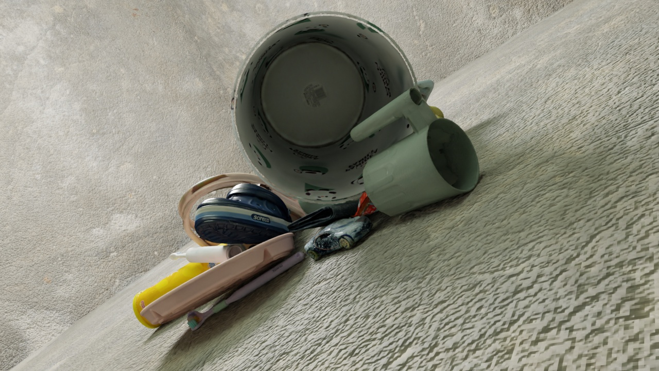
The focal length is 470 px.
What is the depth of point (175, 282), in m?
0.790
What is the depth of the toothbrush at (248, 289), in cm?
66.1
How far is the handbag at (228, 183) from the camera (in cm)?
85.5
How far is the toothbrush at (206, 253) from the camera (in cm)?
76.8
